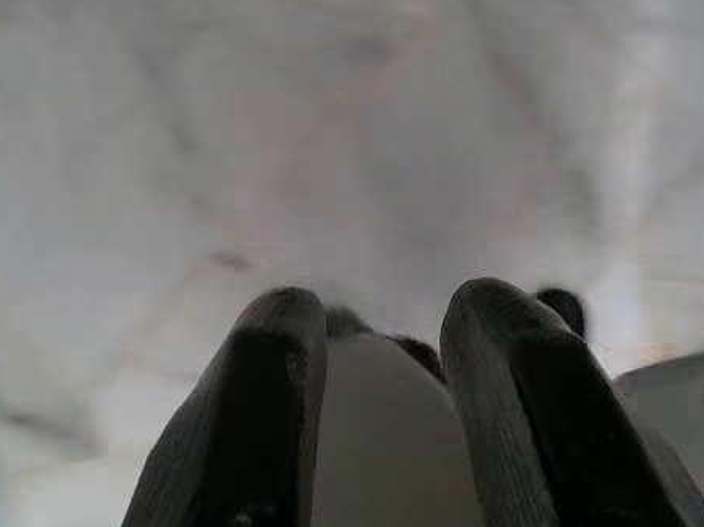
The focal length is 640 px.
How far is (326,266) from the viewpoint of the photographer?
64.9 centimetres

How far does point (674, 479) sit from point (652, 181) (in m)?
0.69

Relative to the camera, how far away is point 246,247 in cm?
64.3

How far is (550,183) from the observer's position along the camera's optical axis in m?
0.67

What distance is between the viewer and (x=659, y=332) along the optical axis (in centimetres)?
67.2

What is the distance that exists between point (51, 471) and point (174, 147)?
350mm

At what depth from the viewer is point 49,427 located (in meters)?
0.63

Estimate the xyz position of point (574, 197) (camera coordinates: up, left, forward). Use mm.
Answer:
(69, -231, 669)

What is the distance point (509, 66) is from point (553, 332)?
25.34 inches

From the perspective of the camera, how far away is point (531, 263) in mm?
664

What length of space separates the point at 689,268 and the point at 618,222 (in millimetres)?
90

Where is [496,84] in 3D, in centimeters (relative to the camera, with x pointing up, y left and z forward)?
(18.6, -15.0, 66.6)

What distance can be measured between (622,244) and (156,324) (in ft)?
1.60

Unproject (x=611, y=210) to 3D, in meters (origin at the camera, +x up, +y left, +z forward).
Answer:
(0.056, -0.271, 0.671)

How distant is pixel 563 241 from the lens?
26.25 inches

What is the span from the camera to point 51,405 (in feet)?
2.08

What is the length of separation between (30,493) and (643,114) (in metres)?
0.75

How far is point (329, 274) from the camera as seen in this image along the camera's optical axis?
64.9cm
